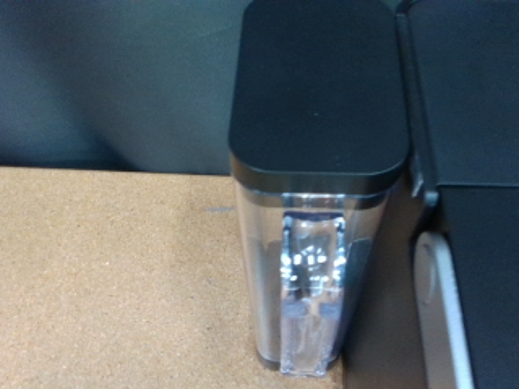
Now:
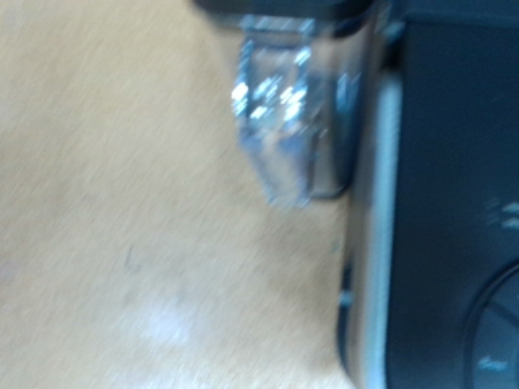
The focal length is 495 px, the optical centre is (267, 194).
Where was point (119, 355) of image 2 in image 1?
out of view
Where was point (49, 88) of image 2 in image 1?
[23, 274]
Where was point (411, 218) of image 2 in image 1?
[495, 371]
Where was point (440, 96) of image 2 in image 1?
[486, 254]
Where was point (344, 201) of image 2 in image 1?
[340, 370]
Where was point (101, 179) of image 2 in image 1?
[77, 368]
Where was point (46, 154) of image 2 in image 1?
[16, 345]
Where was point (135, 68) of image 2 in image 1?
[115, 249]
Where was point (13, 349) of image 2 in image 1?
out of view
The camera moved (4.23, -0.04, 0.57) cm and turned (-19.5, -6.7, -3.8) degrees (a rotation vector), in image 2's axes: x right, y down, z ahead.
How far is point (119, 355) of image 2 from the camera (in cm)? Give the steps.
Same point in image 1: out of view, so can't triangulate
Depth ≈ 44.7 cm
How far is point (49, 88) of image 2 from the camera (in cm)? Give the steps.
Same point in image 1: (23, 274)
Lens distortion: small
Corrected for the turn = (23, 274) rotated by (19.5, 6.7, 3.8) degrees = (91, 90)
Parallax in x = 91 - 49 = 42 px
Pixels from centre = 91 - 267 = -176 px
Depth = (focal length × move right - pixels from centre × move ahead) / parallax = (495 × 4.23 - (-176) × 0.57) / 42 = (2093.85 - (-100.32)) / 42 = 2194.17 / 42 = 52.2 cm
